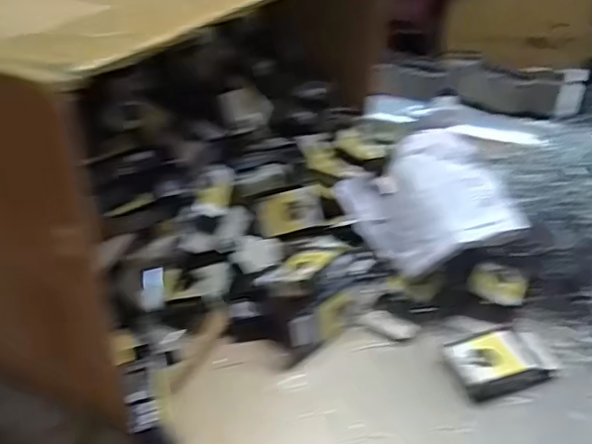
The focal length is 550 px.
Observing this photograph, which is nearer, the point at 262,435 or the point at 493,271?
the point at 262,435

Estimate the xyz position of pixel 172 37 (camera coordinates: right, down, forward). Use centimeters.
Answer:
(-8.0, -11.9, 35.4)

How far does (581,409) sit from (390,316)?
18.8 centimetres

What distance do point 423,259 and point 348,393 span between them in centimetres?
15.0

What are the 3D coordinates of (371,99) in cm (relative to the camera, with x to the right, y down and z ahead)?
(12.1, -19.7, 88.4)

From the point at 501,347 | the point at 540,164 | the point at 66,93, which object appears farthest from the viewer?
the point at 540,164

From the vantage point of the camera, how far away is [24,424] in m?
0.458

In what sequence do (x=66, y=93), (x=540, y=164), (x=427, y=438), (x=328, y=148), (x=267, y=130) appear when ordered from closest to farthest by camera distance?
(x=66, y=93)
(x=427, y=438)
(x=540, y=164)
(x=267, y=130)
(x=328, y=148)

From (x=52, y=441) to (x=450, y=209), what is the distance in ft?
1.377

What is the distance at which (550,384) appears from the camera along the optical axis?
50.3cm

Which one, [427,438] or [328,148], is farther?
[328,148]

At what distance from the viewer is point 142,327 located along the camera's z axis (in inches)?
20.93

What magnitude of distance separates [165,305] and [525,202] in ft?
1.236

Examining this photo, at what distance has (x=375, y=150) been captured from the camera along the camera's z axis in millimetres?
758

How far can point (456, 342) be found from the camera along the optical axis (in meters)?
0.518

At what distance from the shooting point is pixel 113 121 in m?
0.527

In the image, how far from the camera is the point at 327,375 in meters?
0.522

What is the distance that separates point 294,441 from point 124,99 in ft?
1.196

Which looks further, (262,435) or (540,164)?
(540,164)

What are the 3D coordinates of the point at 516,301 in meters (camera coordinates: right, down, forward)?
(0.226, 0.082, 0.564)

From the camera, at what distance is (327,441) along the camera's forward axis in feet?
1.559

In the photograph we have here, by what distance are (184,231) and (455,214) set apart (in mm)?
269

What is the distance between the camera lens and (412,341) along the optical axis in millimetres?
538
